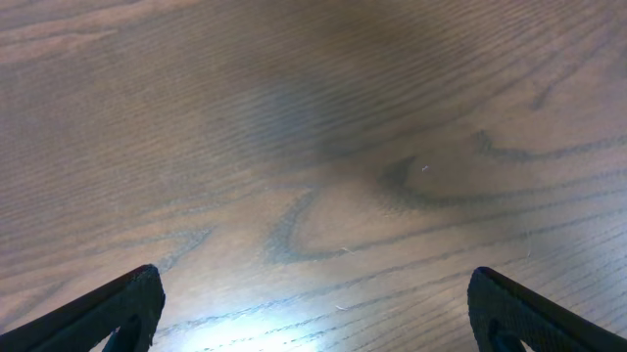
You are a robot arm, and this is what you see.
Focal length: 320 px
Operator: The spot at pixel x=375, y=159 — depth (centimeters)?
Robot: Around 23.7 cm.
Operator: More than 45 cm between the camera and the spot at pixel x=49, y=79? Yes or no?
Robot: No
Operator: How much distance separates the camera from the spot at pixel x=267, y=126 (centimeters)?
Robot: Around 24.3 cm.
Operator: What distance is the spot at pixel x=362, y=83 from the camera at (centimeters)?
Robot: Somewhere near 24.6 cm.
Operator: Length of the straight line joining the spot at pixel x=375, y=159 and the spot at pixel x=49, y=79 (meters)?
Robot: Close to 0.268 m.
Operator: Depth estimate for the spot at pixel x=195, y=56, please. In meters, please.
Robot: About 0.253 m.
